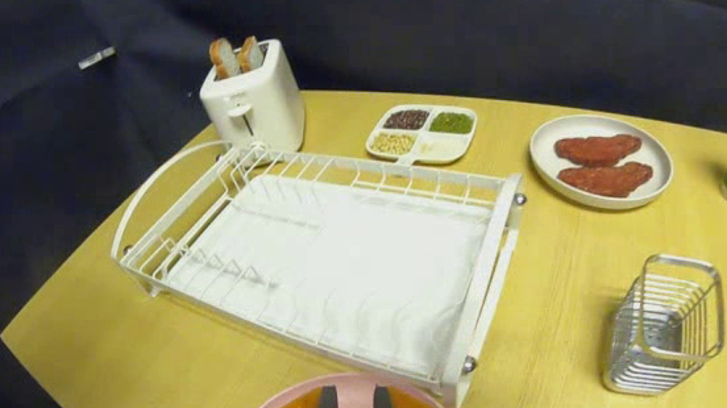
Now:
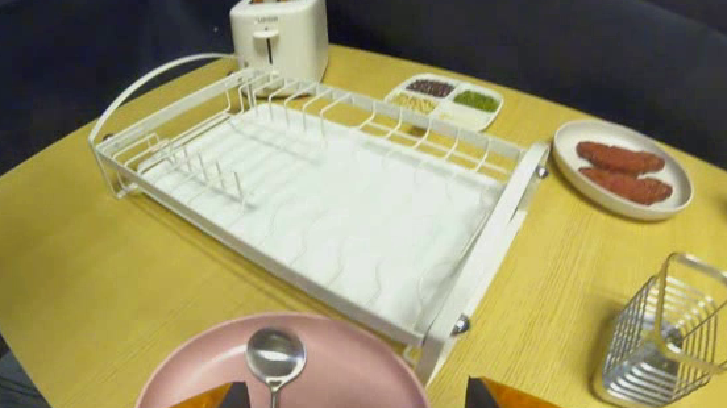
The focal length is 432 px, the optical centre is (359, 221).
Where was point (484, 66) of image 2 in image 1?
[452, 82]
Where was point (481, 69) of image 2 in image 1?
[450, 85]
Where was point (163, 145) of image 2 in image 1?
[179, 245]
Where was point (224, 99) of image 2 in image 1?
[220, 185]
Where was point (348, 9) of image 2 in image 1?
[309, 54]
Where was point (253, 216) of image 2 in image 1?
[275, 293]
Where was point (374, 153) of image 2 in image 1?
[369, 205]
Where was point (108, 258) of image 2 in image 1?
[163, 351]
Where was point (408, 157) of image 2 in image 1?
[401, 203]
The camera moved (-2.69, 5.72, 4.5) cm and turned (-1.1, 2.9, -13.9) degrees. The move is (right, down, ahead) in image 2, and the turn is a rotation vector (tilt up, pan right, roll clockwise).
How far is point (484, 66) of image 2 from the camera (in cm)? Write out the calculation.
Same point in image 1: (452, 82)
Lens distortion: too large to triangulate
Estimated depth ≈ 74.2 cm
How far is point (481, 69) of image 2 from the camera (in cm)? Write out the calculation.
Same point in image 1: (450, 85)
Lens distortion: too large to triangulate
Estimated depth ≈ 75.1 cm
